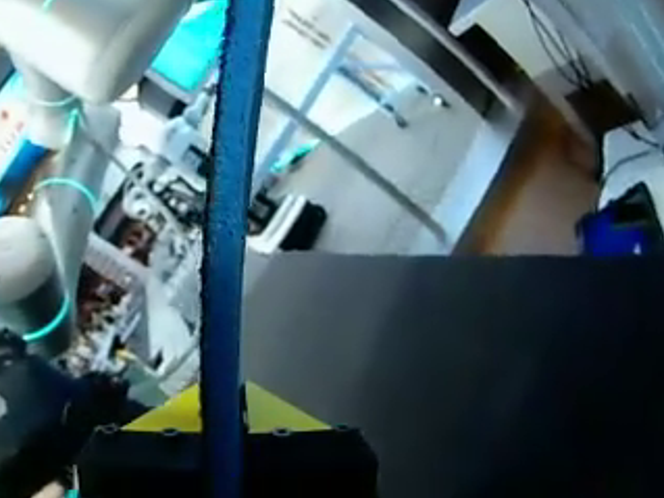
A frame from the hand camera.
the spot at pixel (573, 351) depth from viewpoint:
28.7 centimetres
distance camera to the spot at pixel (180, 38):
133.4 centimetres
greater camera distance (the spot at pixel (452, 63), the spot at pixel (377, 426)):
the spot at pixel (452, 63)
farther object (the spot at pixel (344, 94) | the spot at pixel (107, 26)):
the spot at pixel (344, 94)
